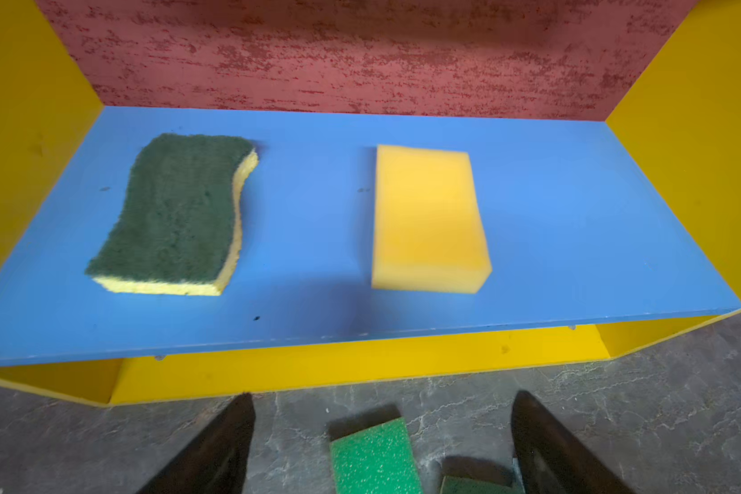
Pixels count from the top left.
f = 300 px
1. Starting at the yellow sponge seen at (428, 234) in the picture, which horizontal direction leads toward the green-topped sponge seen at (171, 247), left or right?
left
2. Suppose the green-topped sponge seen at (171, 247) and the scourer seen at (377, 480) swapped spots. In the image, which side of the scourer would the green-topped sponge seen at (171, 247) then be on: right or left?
right
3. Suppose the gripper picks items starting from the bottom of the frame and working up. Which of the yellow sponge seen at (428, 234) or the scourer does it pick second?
the yellow sponge
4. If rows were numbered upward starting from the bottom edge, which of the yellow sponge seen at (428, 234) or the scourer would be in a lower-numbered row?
the scourer
